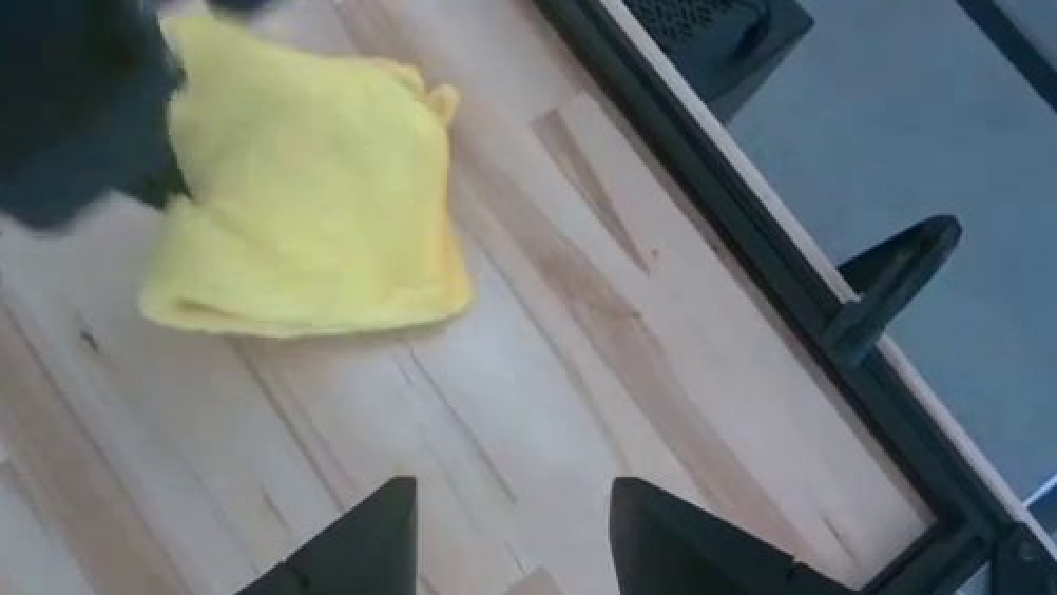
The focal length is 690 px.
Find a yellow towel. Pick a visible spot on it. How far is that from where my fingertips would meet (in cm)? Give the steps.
Where the fingertips would meet: at (515, 502), depth ≈ 10.9 cm
Yellow towel: at (309, 243), depth ≈ 32.4 cm
Ahead = object depth - fingertip depth = 32.4 - 10.9 = 21.5 cm
Right of the fingertips ≈ -7.7 cm
Down from the fingertips ≈ -8.6 cm
Distance = √(ahead² + right² + down²) = √(21.5² + (-7.7)² + (-8.6)²) = 24.4 cm
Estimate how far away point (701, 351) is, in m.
0.359
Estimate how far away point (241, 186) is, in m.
0.314
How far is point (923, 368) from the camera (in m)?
1.262
